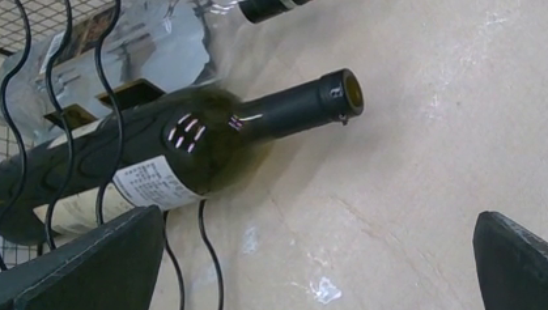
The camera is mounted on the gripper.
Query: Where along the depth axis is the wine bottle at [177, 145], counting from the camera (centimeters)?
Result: ~36.0 centimeters
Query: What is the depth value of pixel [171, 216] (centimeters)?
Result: ~44.9 centimeters
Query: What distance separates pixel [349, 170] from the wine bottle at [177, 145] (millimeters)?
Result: ~115 millimeters
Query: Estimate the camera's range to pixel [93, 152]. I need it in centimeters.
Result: ~39.1 centimeters
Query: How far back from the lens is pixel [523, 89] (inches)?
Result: ~13.1 inches
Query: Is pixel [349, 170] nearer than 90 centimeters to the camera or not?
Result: yes
